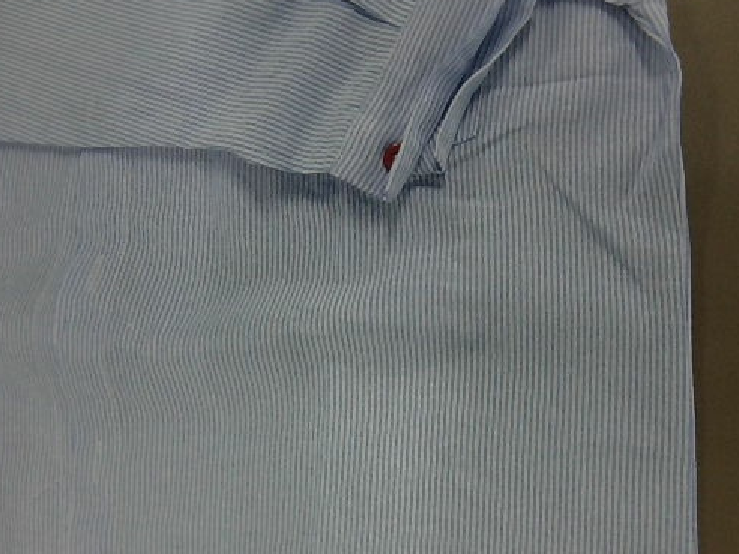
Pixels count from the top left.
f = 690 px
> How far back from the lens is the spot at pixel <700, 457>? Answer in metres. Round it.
Roughly 0.26m from the viewpoint.
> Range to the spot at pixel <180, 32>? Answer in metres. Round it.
0.34m from the camera.
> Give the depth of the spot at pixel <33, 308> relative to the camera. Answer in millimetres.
That's 349mm.
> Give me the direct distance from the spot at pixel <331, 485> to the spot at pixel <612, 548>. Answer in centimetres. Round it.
About 12cm.
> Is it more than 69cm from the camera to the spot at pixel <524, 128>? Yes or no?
no
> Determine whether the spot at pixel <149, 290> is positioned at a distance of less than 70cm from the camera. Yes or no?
yes
